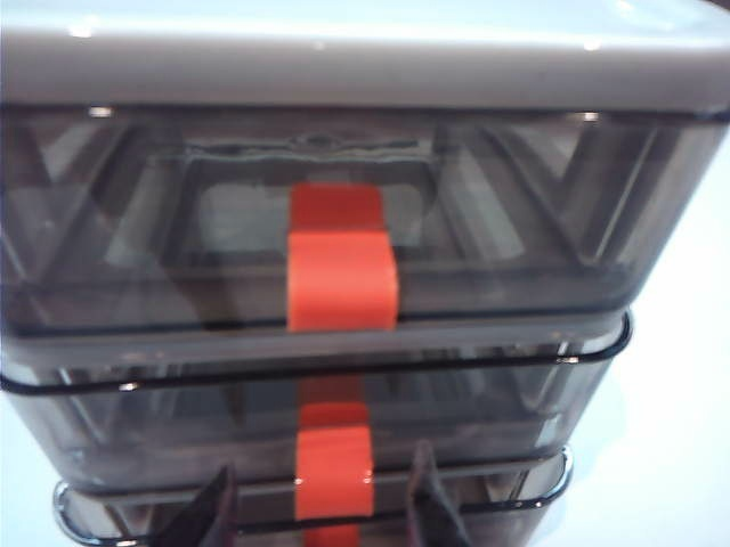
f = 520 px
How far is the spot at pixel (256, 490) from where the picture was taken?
That's 13.2 centimetres.

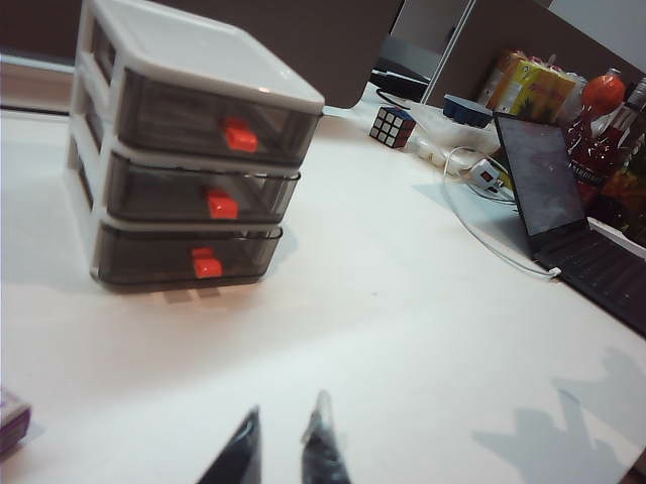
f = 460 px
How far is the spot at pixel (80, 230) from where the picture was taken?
That's 35.1 centimetres.

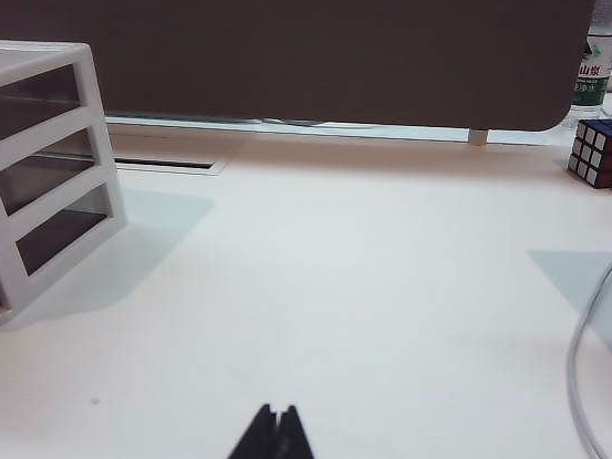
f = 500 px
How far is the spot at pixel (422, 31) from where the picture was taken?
That's 55.5 centimetres.

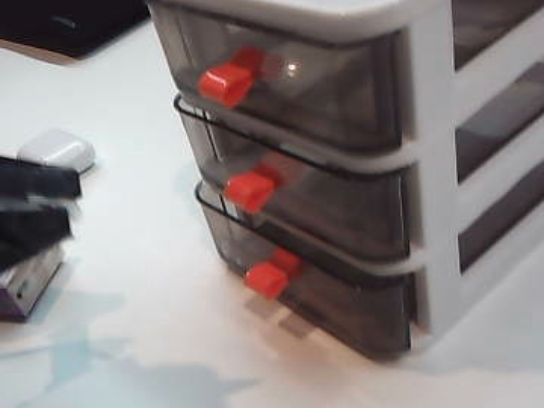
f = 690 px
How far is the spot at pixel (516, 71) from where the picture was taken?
That's 27.5 centimetres.

